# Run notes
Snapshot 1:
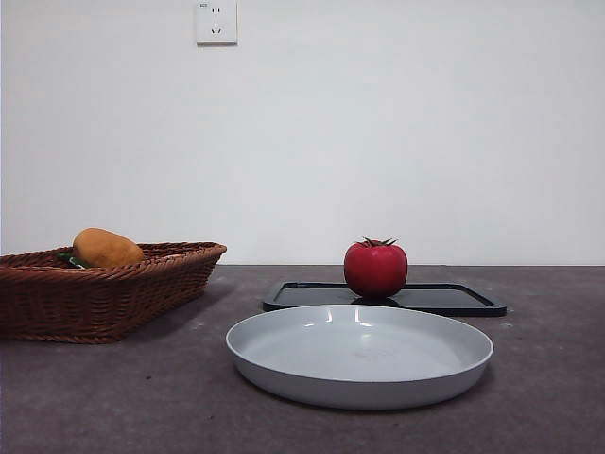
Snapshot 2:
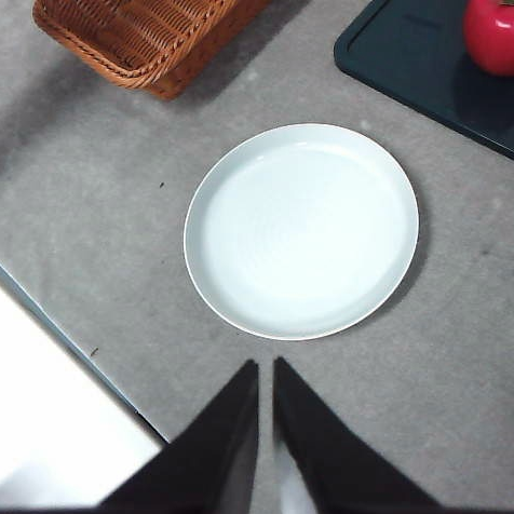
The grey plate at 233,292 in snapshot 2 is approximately 18.4 centimeters in width.
